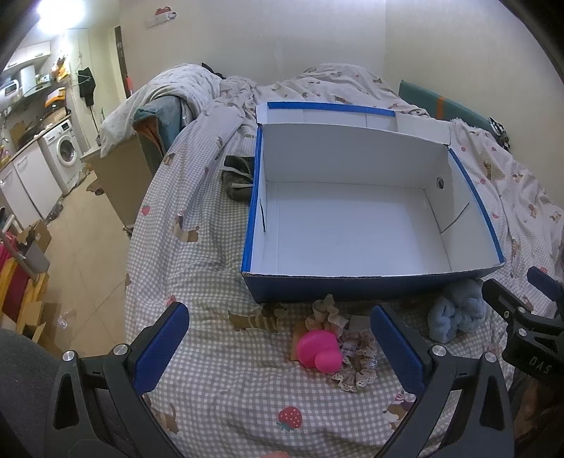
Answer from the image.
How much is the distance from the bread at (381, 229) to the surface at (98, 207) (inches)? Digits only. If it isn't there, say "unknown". unknown
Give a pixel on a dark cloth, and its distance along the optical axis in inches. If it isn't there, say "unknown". (238, 178), 17.0 in
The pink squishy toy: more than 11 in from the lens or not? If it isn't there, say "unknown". No
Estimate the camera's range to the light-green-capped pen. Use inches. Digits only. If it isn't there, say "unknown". unknown
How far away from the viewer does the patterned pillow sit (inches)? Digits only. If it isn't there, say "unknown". unknown
